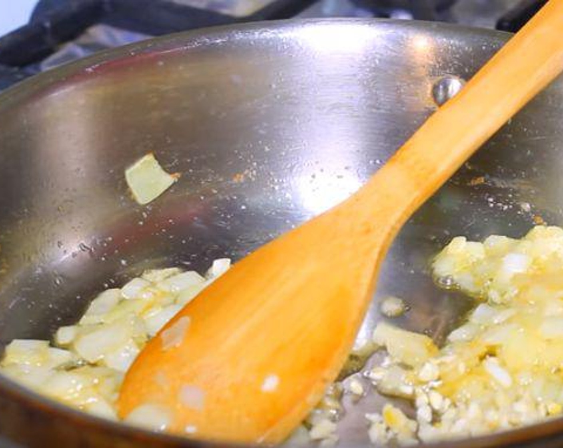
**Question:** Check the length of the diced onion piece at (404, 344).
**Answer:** 1.7 cm.

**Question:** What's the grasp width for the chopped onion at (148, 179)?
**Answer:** 1.4 cm.

